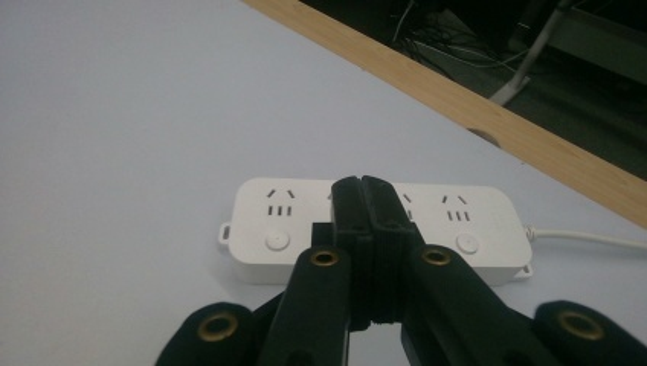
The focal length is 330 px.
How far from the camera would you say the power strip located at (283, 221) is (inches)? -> Somewhere near 8.6 inches.
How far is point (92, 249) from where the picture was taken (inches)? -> 9.0 inches.
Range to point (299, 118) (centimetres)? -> About 33.0 centimetres from the camera.
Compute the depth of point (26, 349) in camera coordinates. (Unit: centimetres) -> I'd say 18.8 centimetres.
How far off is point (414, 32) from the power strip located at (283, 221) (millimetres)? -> Close to 1844 millimetres.
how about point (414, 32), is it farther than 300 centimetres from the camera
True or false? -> false
